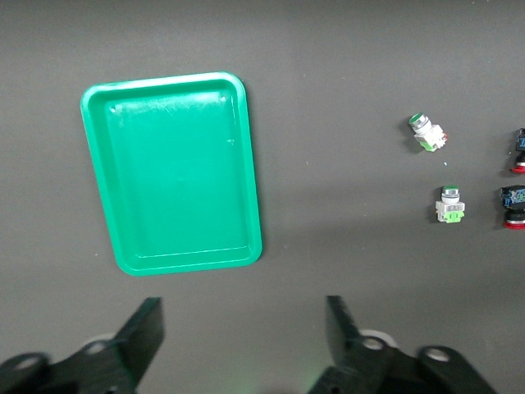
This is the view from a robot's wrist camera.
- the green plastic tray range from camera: 55.2cm
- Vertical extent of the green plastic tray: 3.1cm
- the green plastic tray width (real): 26.2cm
